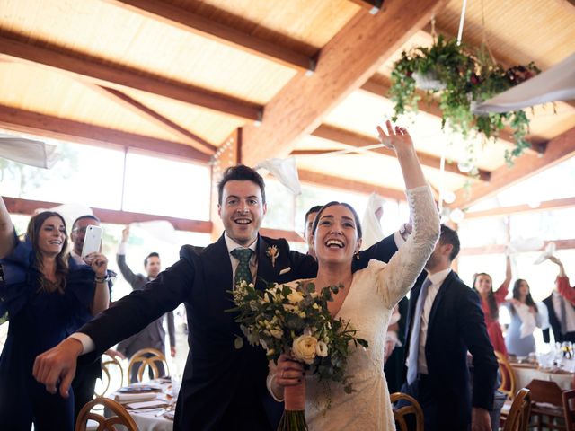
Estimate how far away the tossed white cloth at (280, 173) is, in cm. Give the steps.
Endpoints: (257, 164), (300, 193)
Actual size ≈ 36.2 cm
Size in the image = √((300 − 257)² + (193 − 164)²) = 52 px
Focal length ≈ 510 px
Distance from the camera = focal length × actual size ÷ size in the image = 510 × 36.2 ÷ 52 = 355.0 cm
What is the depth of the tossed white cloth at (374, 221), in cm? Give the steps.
Endpoints: (373, 193), (372, 245)
Actual size ≈ 32.0 cm
Size in the image = √((373 − 372)² + (245 − 193)²) = 52 px
Distance from the camera = focal length × actual size ÷ size in the image = 510 × 32.0 ÷ 52 = 313.8 cm
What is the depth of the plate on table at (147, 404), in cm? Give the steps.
Endpoints: (126, 407), (168, 402)
Actual size ≈ 24.3 cm
Size in the image = √((168 − 126)² + (407 − 402)²) = 42 px
Distance from the camera = focal length × actual size ÷ size in the image = 510 × 24.3 ÷ 42 = 295.1 cm
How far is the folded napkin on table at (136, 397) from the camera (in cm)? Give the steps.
Endpoints: (114, 398), (156, 397)
Actual size ≈ 25.4 cm
Size in the image = √((156 − 114)² + (398 − 397)²) = 42 px
Distance from the camera = focal length × actual size ÷ size in the image = 510 × 25.4 ÷ 42 = 308.4 cm
